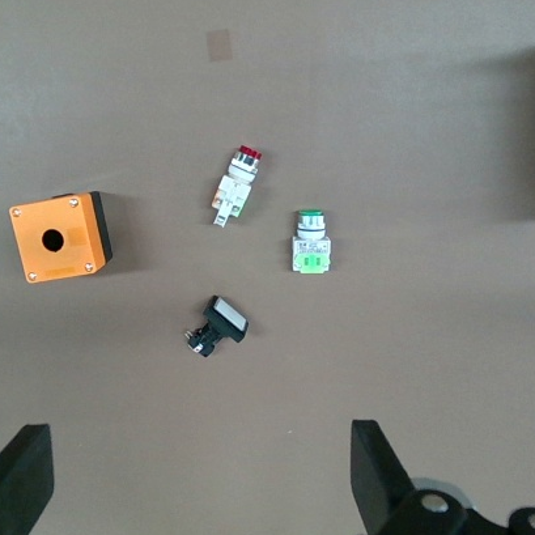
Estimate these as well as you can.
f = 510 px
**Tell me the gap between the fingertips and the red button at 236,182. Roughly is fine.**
Approx. 36cm

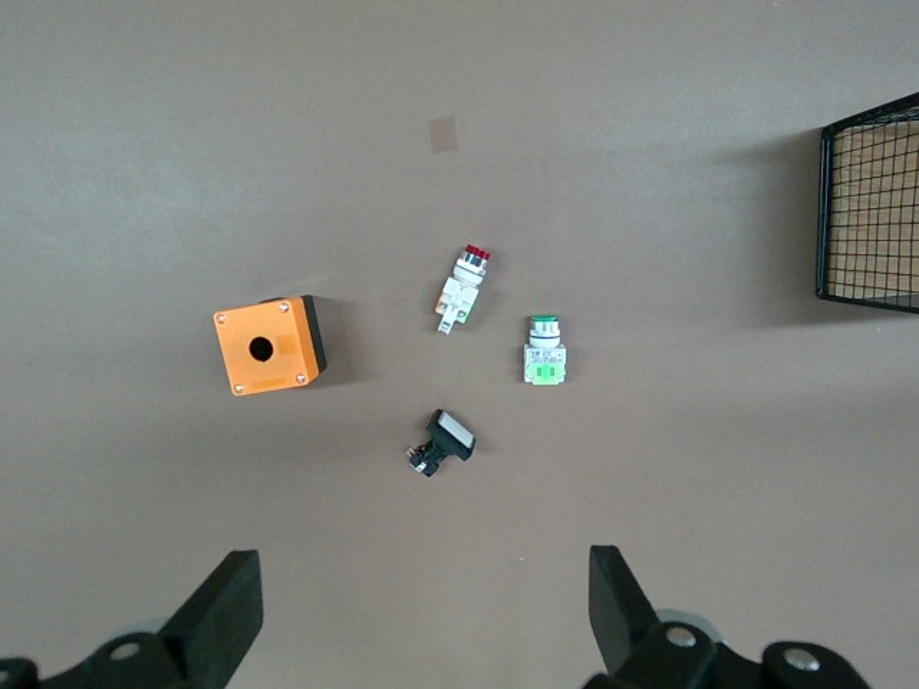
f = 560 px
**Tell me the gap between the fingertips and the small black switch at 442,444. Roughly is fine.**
Approx. 37cm

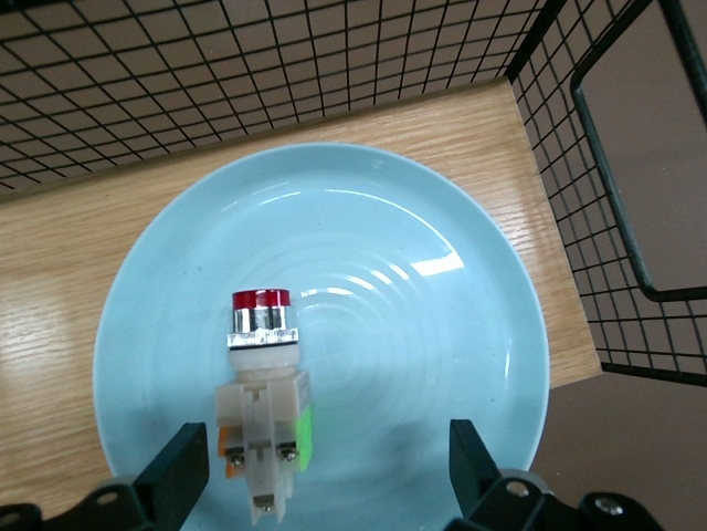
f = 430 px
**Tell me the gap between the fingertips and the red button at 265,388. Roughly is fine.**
Approx. 3cm

